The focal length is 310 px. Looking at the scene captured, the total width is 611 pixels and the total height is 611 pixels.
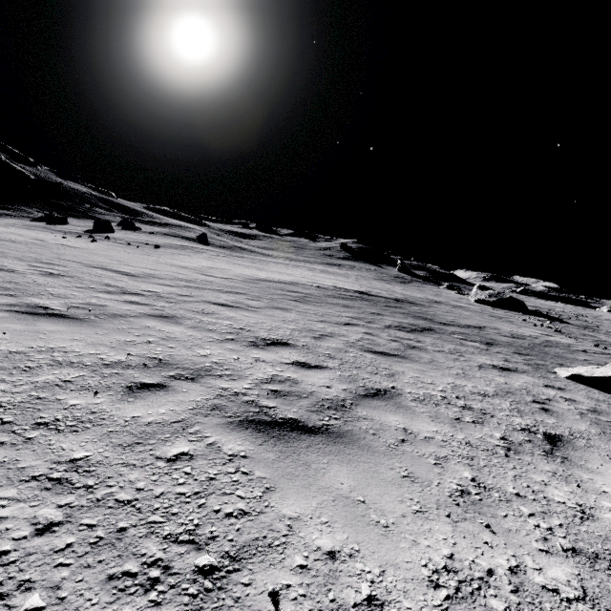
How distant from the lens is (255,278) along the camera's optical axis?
1708 centimetres

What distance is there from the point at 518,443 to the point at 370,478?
2.32 metres

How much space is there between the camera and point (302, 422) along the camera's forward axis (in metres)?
2.93

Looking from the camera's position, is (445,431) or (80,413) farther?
(445,431)

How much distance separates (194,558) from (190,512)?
0.28 meters

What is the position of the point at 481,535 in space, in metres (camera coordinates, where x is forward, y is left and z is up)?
(1.96, -1.13, -1.48)

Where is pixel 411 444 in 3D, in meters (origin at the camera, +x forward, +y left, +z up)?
(2.96, -1.03, -1.35)

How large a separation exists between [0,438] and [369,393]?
3.53 m

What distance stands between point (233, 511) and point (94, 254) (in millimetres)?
15415

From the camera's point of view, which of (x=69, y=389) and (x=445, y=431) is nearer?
(x=69, y=389)

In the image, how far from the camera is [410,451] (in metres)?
2.83

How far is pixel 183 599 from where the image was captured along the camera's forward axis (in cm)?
125

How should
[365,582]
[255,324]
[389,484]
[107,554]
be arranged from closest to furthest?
[107,554] → [365,582] → [389,484] → [255,324]

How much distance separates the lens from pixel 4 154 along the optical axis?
5375 centimetres

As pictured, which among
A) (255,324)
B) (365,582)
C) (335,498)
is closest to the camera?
(365,582)

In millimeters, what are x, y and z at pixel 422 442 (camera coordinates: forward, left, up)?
(3045, -1166, -1365)

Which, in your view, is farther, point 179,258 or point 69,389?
point 179,258

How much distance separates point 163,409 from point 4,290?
492cm

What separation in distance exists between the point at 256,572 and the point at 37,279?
796 cm

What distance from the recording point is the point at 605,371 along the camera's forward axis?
305 inches

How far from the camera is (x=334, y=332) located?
24.8 feet

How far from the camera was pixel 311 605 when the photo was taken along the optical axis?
1332mm

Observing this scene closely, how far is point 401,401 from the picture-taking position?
4043 millimetres
